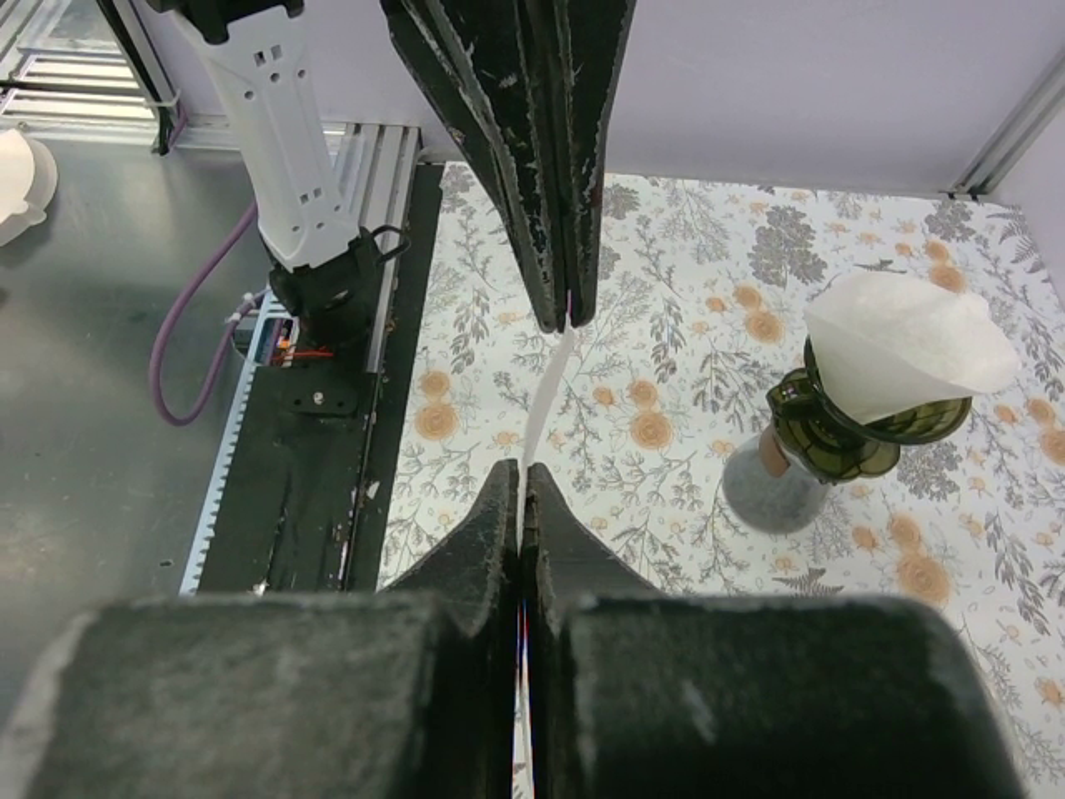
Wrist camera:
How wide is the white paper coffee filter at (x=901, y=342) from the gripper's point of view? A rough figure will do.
11 cm.
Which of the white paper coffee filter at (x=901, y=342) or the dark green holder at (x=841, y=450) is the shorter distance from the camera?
The white paper coffee filter.
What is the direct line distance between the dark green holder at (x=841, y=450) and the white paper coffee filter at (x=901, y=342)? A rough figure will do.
10 cm.
